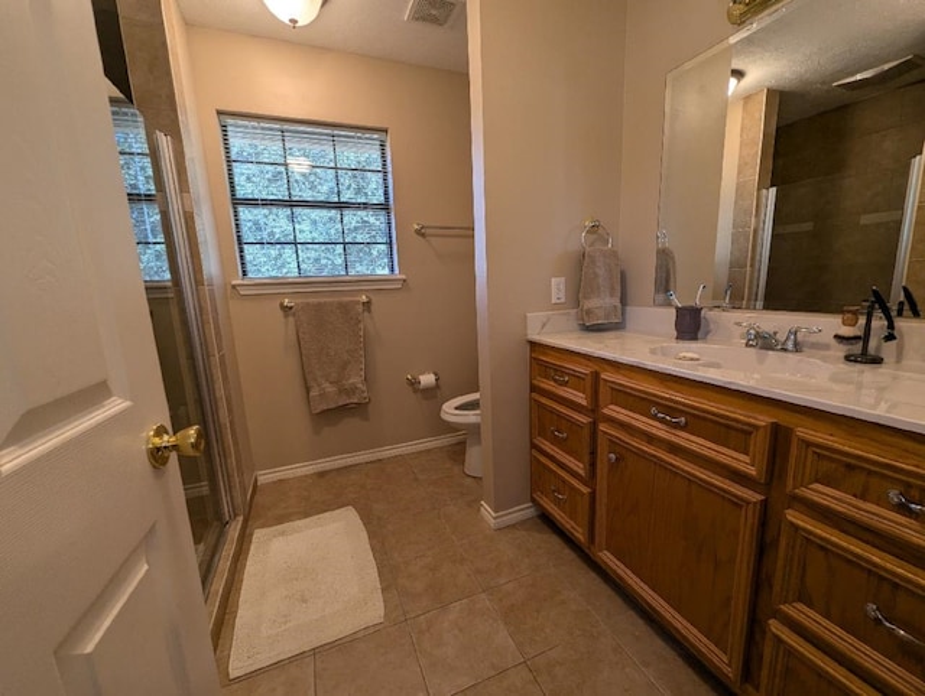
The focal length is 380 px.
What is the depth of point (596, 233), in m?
1.801
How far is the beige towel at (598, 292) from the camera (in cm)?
172.0
